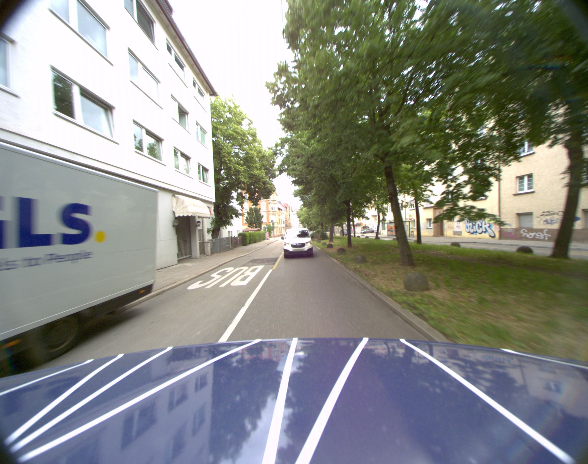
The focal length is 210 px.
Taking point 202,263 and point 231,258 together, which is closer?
point 202,263

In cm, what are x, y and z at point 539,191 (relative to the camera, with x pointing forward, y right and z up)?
(1572, 1848, 308)

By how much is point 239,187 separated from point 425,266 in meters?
22.3

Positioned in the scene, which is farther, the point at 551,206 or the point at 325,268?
the point at 551,206

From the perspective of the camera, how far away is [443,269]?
642 centimetres

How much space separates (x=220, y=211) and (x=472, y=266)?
68.1ft

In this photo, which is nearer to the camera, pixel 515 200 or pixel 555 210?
pixel 555 210

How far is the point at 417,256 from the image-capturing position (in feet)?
30.2

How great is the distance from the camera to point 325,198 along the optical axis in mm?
14145

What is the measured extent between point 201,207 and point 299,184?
5996 millimetres

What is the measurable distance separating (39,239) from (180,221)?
1155 centimetres

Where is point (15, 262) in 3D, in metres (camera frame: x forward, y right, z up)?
(2.38, -3.17, -0.35)

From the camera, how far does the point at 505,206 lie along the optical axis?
18.3 meters

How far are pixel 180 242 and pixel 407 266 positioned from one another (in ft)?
42.3

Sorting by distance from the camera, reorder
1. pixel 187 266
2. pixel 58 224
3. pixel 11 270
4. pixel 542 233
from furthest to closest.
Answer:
1. pixel 542 233
2. pixel 187 266
3. pixel 58 224
4. pixel 11 270

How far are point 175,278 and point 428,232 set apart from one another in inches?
1244

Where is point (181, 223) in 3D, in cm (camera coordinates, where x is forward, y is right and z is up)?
(1305, -704, 53)

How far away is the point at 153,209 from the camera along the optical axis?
4.66m

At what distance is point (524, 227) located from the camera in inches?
675

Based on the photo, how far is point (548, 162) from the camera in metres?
15.1

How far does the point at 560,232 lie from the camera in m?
6.63

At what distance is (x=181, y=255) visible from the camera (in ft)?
41.1

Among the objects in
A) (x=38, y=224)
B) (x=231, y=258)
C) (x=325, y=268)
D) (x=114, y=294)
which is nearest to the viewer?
(x=38, y=224)
